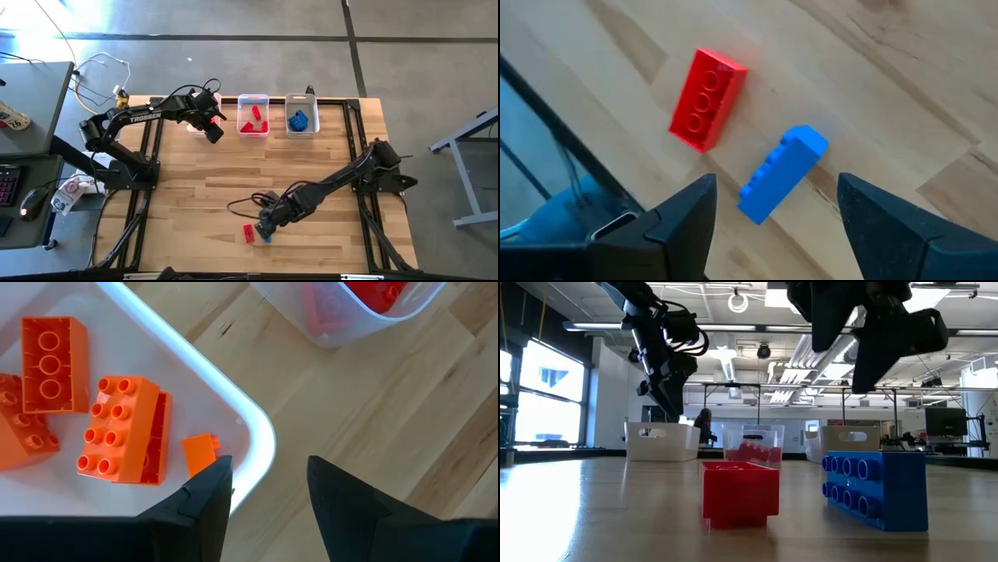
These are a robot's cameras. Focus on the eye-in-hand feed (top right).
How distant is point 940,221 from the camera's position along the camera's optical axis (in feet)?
0.22

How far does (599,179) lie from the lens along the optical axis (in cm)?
27.1

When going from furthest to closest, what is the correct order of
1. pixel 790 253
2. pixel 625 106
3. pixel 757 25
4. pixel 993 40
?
pixel 625 106
pixel 790 253
pixel 757 25
pixel 993 40

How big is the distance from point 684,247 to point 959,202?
0.546ft

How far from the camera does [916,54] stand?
0.15 meters

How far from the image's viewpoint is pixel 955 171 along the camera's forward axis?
15.8 centimetres

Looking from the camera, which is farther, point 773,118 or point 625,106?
point 625,106

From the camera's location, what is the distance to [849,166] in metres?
0.18

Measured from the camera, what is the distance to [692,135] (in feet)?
0.63

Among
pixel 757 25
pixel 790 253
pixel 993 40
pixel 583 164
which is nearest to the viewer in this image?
pixel 993 40

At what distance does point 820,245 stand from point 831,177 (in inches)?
2.12

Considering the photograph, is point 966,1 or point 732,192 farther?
point 732,192

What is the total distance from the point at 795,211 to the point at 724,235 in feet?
0.22

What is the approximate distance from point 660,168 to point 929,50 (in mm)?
210

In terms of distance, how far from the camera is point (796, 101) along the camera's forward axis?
18.4 centimetres

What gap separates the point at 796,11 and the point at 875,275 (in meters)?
0.15

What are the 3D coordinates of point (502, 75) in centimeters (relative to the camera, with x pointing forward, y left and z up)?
(29.8, 26.3, 6.9)

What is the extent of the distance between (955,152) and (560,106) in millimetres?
326

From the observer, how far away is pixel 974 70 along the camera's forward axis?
14.4 cm

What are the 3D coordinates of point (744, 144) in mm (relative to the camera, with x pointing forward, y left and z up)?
(205, 3, -4)

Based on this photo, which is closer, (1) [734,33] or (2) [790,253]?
(1) [734,33]

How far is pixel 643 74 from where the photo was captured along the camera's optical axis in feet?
0.74

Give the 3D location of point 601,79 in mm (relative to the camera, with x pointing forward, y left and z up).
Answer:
(245, 129, 53)
